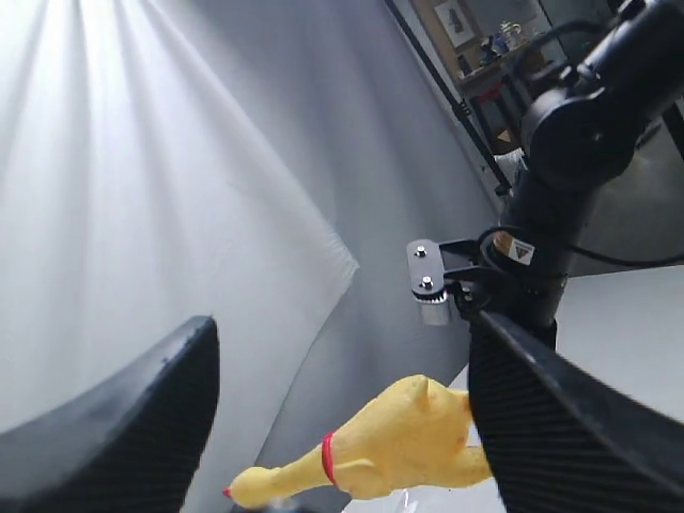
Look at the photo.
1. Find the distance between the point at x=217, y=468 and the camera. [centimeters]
approximately 79.9 cm
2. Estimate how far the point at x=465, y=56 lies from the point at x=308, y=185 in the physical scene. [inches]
approximately 117.8 in
